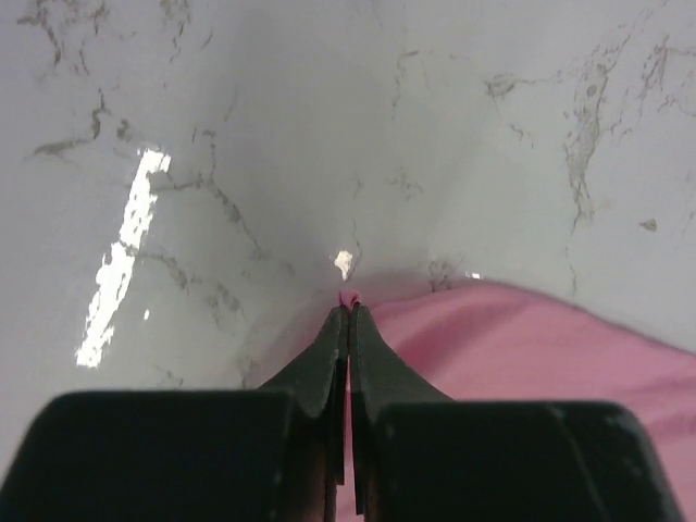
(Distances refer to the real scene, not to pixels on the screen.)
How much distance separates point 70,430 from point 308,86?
0.410 ft

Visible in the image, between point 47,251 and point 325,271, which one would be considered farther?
point 325,271

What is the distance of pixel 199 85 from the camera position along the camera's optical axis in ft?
0.42

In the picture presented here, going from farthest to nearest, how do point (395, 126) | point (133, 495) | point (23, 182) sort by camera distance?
point (395, 126), point (23, 182), point (133, 495)

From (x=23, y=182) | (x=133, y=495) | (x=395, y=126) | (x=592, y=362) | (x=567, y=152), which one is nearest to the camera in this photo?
(x=133, y=495)

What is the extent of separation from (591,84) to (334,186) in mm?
111

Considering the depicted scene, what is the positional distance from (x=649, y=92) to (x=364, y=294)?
0.480 ft

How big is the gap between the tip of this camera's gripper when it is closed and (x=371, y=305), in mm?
23

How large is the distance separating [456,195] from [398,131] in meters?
0.04

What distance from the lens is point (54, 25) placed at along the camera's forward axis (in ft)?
0.37

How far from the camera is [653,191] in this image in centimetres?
19.6

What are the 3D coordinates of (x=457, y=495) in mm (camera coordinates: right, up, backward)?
(7, -16, -29)

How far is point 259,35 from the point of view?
0.416ft

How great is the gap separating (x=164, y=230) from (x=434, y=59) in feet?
0.35

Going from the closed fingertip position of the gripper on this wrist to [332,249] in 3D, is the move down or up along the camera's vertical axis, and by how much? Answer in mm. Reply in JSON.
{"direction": "up", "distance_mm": 23}

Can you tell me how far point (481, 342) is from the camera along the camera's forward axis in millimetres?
187

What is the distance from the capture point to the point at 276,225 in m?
0.15

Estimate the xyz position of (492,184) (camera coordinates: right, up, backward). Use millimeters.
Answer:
(55, 31, -169)

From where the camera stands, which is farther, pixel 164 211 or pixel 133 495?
pixel 164 211

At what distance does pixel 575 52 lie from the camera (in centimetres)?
16.0

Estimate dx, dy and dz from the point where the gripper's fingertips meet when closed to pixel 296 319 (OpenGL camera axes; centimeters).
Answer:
(-2.0, -0.3, -1.4)

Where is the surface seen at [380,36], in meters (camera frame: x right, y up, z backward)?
(0.008, 0.073, -0.137)

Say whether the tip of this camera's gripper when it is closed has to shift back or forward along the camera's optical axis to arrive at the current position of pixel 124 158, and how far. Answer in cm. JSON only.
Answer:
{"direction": "back", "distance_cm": 2.2}

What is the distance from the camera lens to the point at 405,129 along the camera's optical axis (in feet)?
0.49

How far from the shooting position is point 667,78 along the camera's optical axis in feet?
0.58

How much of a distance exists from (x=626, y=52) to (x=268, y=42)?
0.461 feet

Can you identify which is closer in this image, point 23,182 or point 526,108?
point 23,182
